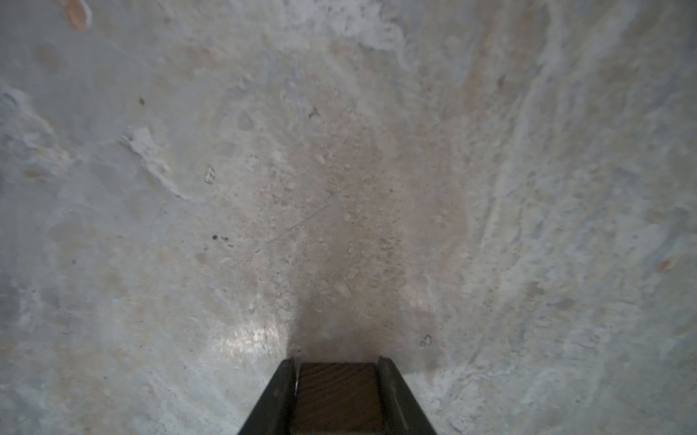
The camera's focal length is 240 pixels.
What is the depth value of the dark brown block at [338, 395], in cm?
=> 8
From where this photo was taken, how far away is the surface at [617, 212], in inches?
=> 3
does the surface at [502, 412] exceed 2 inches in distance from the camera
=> Yes.
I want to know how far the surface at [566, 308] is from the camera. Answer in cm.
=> 9
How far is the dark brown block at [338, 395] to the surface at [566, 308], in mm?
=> 89
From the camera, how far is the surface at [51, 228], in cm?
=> 9
